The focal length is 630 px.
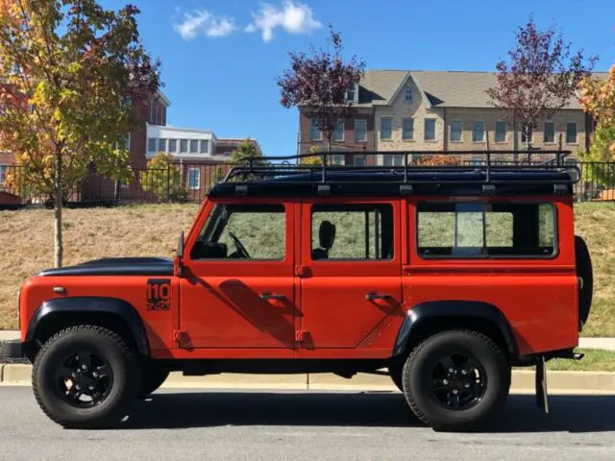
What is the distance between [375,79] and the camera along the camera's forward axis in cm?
5606

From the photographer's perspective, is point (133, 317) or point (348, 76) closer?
point (133, 317)

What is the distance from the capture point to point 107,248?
14375 mm

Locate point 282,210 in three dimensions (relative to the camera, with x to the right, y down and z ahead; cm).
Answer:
(-22, -17, 554)

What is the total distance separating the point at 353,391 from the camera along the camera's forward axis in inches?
291

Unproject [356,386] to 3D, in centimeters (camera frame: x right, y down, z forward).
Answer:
(60, 188, 757)

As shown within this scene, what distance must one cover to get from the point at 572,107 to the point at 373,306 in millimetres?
52601

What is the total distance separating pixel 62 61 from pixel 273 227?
5286mm

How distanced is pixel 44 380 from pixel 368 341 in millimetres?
2764

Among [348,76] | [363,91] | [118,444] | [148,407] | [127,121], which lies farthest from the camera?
[363,91]

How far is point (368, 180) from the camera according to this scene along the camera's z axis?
220 inches

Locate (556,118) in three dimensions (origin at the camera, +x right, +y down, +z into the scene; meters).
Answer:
(20.85, -9.36, 52.44)

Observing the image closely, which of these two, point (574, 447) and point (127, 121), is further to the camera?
point (127, 121)

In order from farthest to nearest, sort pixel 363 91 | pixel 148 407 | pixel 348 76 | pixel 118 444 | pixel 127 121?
pixel 363 91 > pixel 348 76 > pixel 127 121 > pixel 148 407 > pixel 118 444

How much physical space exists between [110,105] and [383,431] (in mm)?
6238

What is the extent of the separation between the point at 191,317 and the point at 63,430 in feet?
5.05

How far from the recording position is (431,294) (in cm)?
532

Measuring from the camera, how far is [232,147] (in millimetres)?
71438

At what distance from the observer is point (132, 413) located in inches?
242

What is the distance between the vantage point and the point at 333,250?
18.1 ft

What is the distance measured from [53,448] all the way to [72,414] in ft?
1.43

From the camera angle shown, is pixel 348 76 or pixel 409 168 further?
pixel 348 76

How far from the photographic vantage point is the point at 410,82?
178 ft
